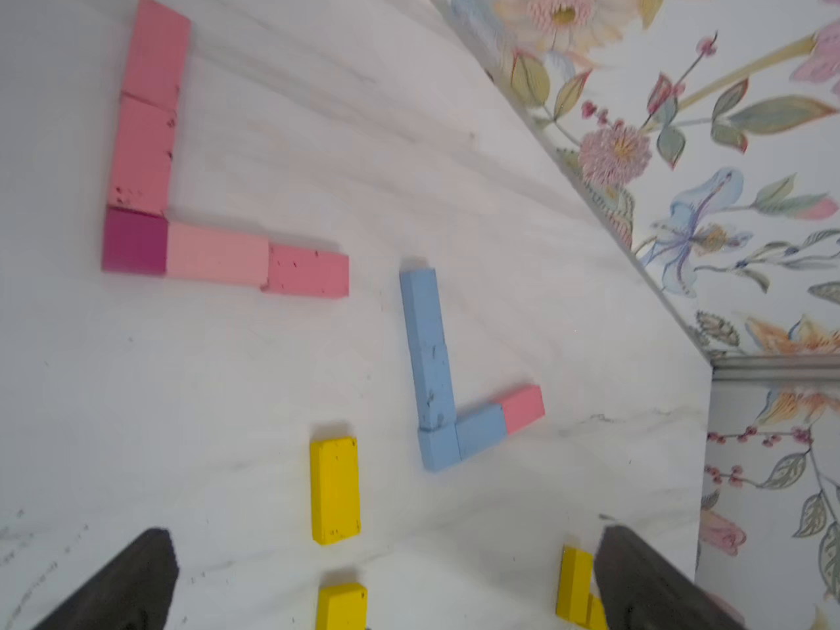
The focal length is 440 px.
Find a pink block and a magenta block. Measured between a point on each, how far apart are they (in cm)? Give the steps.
Pink block: at (208, 255), depth ≈ 26.0 cm
Magenta block: at (133, 252), depth ≈ 23.7 cm
Difference in the image plane ≈ 3.0 cm
Depth difference = 26.0 − 23.7 = 2.3 cm
Straight-line distance = √(difference in the image plane² + depth difference²) = √(3.0² + 2.3²) = 3.8 cm
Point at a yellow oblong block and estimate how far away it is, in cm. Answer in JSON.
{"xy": [344, 602], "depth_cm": 28.5}
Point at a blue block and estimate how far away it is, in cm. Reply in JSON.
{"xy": [480, 430], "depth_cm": 37.7}
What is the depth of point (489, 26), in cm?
47.8
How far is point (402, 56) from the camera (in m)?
0.396
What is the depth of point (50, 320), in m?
0.225
